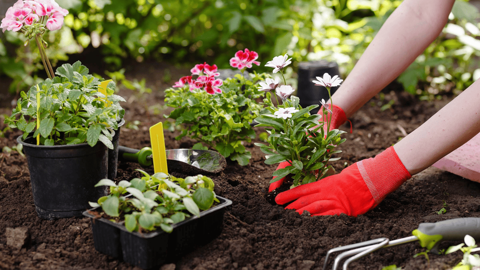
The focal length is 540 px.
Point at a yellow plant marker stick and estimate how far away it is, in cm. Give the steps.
Location: (38, 113)
Edge pixels: (38, 84), (38, 145)
Apparent size = 145 − 84 = 61 px
Actual size ≈ 8.9 cm
Distance from the camera = focal length × actual size / apparent size = 540 × 8.9 / 61 = 78.8 cm
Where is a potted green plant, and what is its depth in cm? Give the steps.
Location: (66, 139)
Edge pixels: (61, 217), (75, 63)
Apparent size = √((75 − 61)² + (217 − 63)²) = 155 px
Actual size ≈ 23.7 cm
Distance from the camera = focal length × actual size / apparent size = 540 × 23.7 / 155 = 82.6 cm
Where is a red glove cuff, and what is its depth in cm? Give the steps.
Location: (383, 173)
Edge pixels: (369, 190), (397, 155)
Apparent size = √((397 − 369)² + (190 − 155)²) = 45 px
Actual size ≈ 7.1 cm
Distance from the camera = focal length × actual size / apparent size = 540 × 7.1 / 45 = 85.2 cm
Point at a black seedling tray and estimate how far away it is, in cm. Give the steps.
Location: (158, 239)
Edge pixels: (96, 246), (222, 226)
Apparent size = √((222 − 96)² + (246 − 226)²) = 128 px
Actual size ≈ 17.6 cm
Distance from the camera = focal length × actual size / apparent size = 540 × 17.6 / 128 = 74.2 cm
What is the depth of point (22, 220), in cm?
85.3
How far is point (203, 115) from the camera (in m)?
1.019
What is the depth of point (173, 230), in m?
0.732
